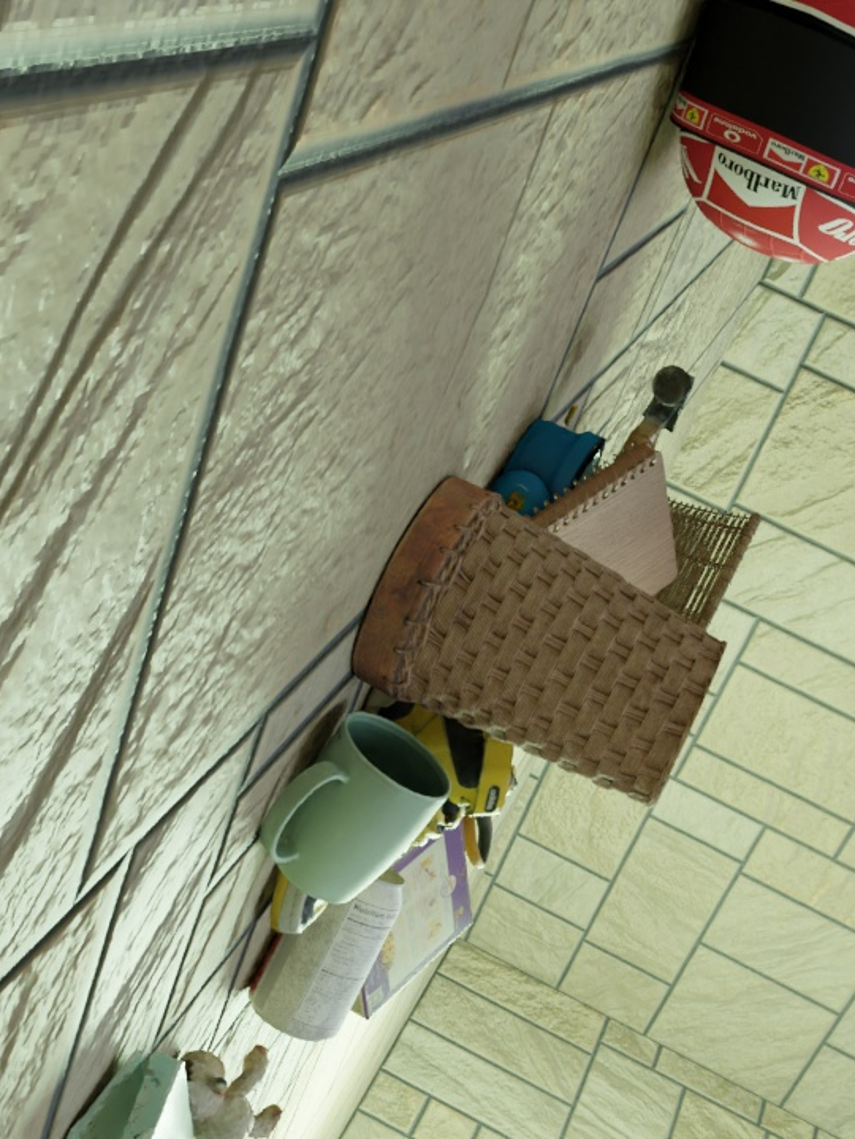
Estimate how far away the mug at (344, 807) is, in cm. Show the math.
Endpoints: (413, 737), (291, 884)
Physical span: about 12.2 cm
Apparent span = sqrt((413 - 291)^2 + (884 - 737)^2) = 191 px
Focal length: about 1450 px
Distance from the camera = focal length * physical span / apparent span = 1450 * 12.2 / 191 = 92.6 cm
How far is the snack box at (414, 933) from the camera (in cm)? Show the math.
Endpoints: (463, 829), (363, 1016)
Physical span: about 18.7 cm
Apparent span = sqrt((463 - 363)^2 + (1016 - 829)^2) = 212 px
Distance from the camera = focal length * physical span / apparent span = 1450 * 18.7 / 212 = 127.9 cm
